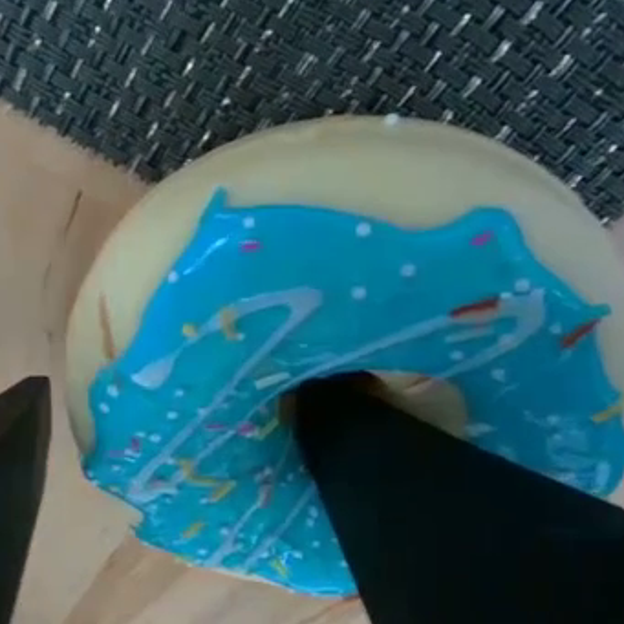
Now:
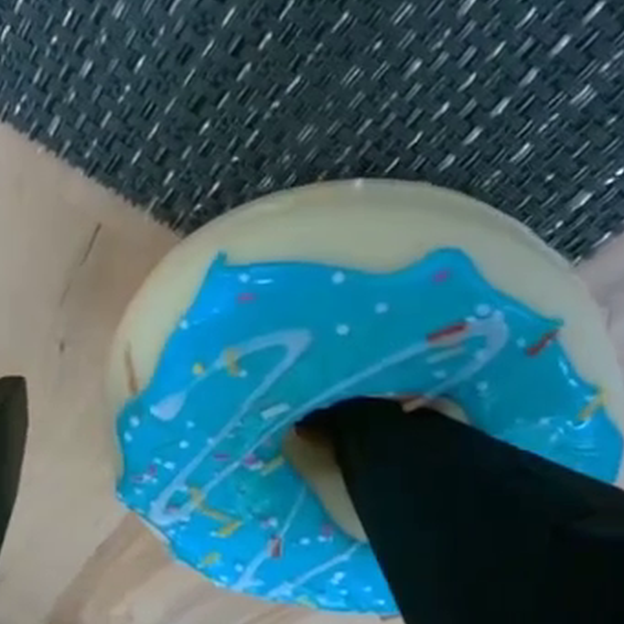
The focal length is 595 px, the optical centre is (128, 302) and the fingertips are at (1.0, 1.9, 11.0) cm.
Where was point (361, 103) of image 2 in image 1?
[366, 22]
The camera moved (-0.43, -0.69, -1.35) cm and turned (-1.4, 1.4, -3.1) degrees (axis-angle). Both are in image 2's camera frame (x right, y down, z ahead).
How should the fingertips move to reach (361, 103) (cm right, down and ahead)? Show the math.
In image 1: (366, 22)
Lens distortion: small
Without the rotation = (366, 22) rotated by (1.4, -1.4, 3.1) degrees = (367, 20)
Disparity in y = 20 - 103 = -83 px
Pixels from centre = 20 - 302 = -282 px
Depth = (focal length * move down - pixels from centre * move ahead) / disparity = (595 * (-0.69) - (-282) * (-1.35)) / (-83) = (-410.55 - 380.7) / (-83) = -791.25 / (-83) = 9.5 cm
Right of the camera = (x - centre x) * depth / focal length = (361 - 128) * 9.5 / 595 = 3.7 cm
Down from the camera = (y - centre y) * depth / focal length = (103 - 302) * 9.5 / 595 = -3.2 cm
Offset = (right, down, depth) - fingertips = (3.7, -3.2, 9.5) - (1.0, 1.9, 11.0) = (2.7, -5.1, -1.5) cm
Would closing now pinch that exact spot? no
